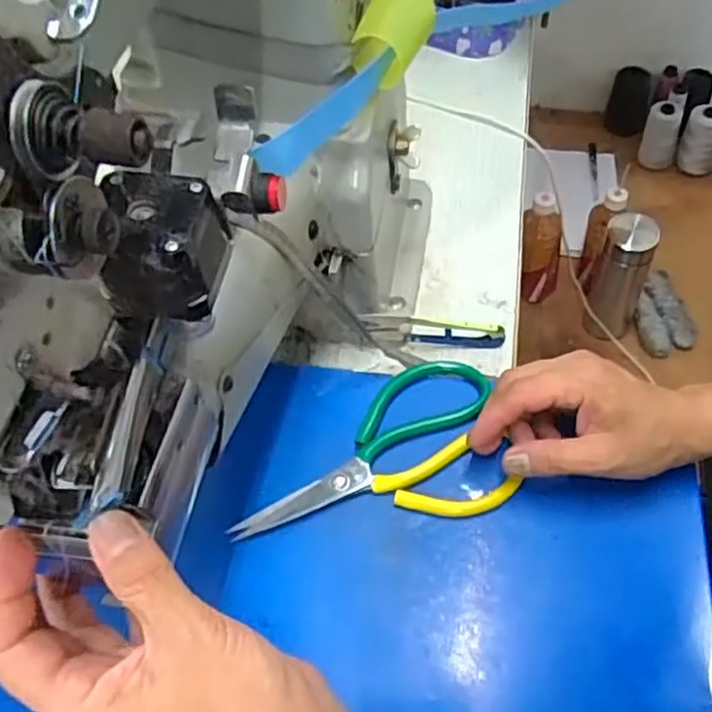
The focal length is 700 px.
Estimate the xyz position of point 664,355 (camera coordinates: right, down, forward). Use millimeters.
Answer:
(472, 0, 997)

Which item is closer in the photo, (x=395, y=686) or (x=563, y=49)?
(x=395, y=686)

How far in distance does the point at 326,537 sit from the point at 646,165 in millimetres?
1062

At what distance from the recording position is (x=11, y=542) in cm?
29.4

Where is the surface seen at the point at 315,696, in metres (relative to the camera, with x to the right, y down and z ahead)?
(-0.014, 0.138, 0.283)

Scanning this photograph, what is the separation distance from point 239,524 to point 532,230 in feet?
2.24

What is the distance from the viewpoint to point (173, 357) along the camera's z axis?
0.35m

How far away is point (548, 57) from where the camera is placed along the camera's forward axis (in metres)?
1.20

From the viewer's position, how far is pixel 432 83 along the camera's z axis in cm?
74.1

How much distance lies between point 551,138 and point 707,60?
307mm

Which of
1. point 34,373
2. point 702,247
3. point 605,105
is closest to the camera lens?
point 34,373

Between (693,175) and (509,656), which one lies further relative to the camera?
(693,175)

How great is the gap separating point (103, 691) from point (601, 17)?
118.9 cm

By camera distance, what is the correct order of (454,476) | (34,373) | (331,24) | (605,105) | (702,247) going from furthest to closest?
(605,105) → (702,247) → (454,476) → (331,24) → (34,373)

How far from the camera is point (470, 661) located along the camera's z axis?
15.99 inches

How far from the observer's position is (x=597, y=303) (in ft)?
3.15

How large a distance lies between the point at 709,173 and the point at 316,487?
1087mm

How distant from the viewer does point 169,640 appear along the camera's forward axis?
27.3 centimetres

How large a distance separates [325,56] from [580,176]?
934 millimetres

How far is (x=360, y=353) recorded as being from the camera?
0.56m

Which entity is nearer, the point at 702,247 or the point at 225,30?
the point at 225,30

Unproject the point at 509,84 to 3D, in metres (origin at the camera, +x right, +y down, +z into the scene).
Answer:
(0.170, -0.294, 0.744)

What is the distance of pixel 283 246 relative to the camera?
0.41 meters
